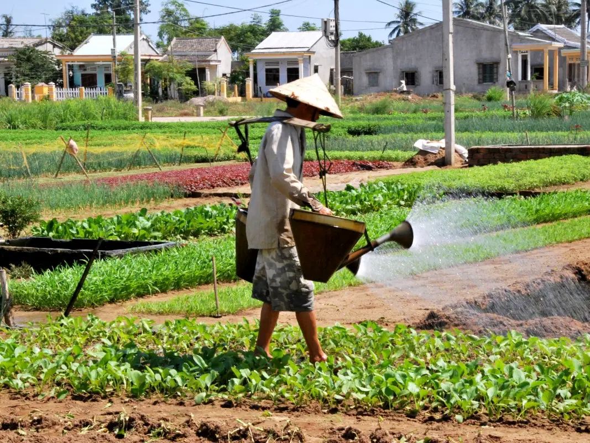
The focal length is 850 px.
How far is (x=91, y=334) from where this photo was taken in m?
6.06

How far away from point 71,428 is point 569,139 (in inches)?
795

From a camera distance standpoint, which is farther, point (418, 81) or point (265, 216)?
point (418, 81)

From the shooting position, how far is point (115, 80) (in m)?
55.6

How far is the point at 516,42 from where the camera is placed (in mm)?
53906

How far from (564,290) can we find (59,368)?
4859mm

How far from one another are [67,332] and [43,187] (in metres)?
10.2

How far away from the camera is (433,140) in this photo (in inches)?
963

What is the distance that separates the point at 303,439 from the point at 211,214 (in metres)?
7.56

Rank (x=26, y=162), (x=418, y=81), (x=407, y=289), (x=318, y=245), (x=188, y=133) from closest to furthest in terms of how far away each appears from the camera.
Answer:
(x=318, y=245), (x=407, y=289), (x=26, y=162), (x=188, y=133), (x=418, y=81)

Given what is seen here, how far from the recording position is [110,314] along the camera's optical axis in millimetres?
7387

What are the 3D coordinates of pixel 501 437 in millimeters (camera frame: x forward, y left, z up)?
(3934, -955, -1000)

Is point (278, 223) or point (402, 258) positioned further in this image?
point (402, 258)

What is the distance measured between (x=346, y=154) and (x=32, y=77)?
4490 cm

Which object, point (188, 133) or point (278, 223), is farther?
point (188, 133)

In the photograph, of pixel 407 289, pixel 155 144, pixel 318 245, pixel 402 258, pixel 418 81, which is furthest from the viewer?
pixel 418 81

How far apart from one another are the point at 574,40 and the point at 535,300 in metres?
58.4

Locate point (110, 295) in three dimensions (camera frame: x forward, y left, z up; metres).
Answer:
(7.76, 1.69, -0.67)

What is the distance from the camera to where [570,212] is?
39.7 ft

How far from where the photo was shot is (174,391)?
476cm

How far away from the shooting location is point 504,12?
39.2 m

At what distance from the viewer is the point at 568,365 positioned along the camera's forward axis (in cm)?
459

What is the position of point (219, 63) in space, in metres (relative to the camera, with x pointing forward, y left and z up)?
(65.69, 5.82, 12.21)
